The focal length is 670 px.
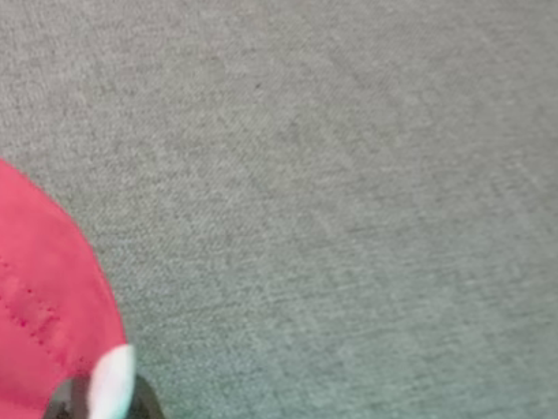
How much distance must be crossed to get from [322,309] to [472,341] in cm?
2.7

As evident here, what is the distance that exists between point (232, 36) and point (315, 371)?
98 millimetres

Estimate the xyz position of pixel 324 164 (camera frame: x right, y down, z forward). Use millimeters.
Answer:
(9, -9, 158)

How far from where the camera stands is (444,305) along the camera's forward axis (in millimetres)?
138

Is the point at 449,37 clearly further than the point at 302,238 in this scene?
Yes

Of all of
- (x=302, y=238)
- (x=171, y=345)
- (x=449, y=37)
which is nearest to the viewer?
(x=171, y=345)

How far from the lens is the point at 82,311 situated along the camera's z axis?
10.6cm

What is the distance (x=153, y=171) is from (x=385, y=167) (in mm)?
50

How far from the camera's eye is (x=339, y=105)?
6.79 inches

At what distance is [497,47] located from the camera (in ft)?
0.65

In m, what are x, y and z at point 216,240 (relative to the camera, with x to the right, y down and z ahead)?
(-0.012, 0.006, 0.139)

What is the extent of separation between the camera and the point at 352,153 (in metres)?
0.16

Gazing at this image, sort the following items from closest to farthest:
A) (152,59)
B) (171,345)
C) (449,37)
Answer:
(171,345)
(152,59)
(449,37)

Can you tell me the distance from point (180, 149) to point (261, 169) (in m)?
0.02

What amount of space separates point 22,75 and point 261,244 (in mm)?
75

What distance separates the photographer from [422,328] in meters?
0.13

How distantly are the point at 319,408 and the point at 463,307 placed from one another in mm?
36

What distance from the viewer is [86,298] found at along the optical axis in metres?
0.11

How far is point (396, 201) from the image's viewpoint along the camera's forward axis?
0.505 feet

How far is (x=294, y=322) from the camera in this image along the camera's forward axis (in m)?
0.13

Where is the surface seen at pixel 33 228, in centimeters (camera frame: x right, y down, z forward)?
(-4.2, 0.2, 11.3)

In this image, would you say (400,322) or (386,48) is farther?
(386,48)

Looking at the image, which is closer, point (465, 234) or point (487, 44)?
point (465, 234)
